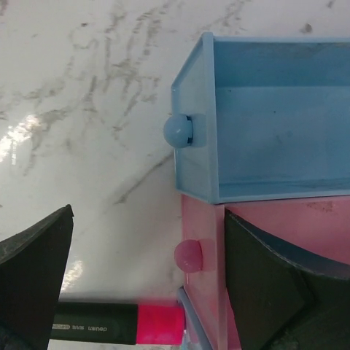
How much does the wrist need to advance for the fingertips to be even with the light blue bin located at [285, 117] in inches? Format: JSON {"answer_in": 3.0}
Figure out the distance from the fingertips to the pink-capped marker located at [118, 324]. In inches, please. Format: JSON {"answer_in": 3.6}
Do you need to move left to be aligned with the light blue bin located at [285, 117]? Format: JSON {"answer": false}
